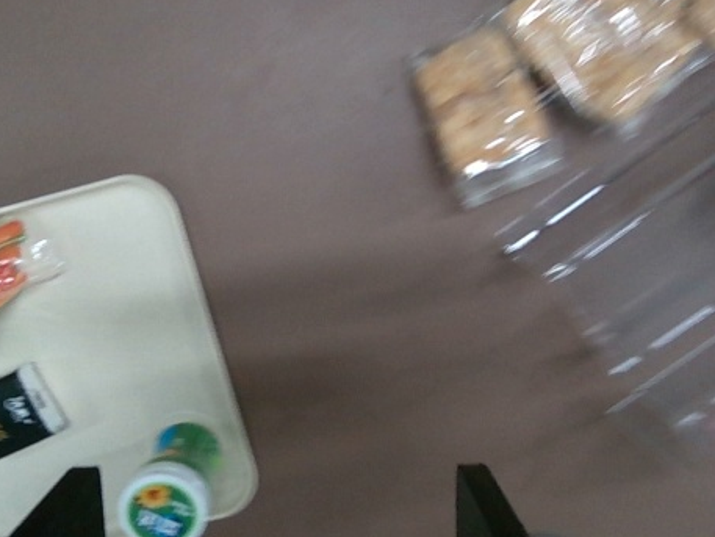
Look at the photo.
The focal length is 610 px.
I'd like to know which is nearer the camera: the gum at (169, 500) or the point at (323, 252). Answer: gum at (169, 500)
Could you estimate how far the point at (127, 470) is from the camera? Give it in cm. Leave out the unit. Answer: 45.6
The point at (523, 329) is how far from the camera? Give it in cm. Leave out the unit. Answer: 46.0
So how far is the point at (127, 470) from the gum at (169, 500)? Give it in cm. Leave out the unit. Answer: 10.1
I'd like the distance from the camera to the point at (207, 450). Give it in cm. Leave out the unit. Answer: 43.2
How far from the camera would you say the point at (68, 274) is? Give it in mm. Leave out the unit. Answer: 427
